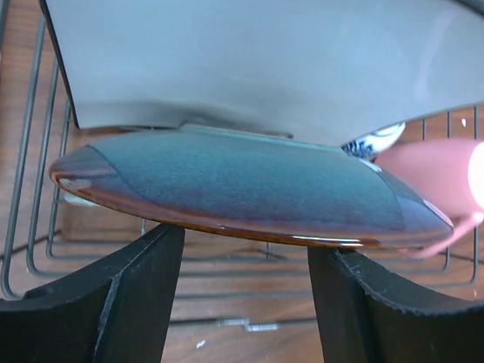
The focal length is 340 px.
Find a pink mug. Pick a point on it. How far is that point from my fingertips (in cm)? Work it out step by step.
Where the fingertips would meet: pixel (244, 226), depth: about 14.8 cm
Pink mug: pixel (465, 176), depth: about 26.5 cm
Ahead = object depth - fingertip depth = 26.5 - 14.8 = 11.7 cm
Right of the fingertips: about 16.7 cm
Down from the fingertips: about -2.0 cm
Total distance = sqrt(ahead^2 + right^2 + down^2) = sqrt(11.7^2 + 16.7^2 + (-2.0)^2) = 20.5 cm
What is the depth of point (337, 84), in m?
0.184
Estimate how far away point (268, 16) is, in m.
0.129
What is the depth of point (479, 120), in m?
0.469
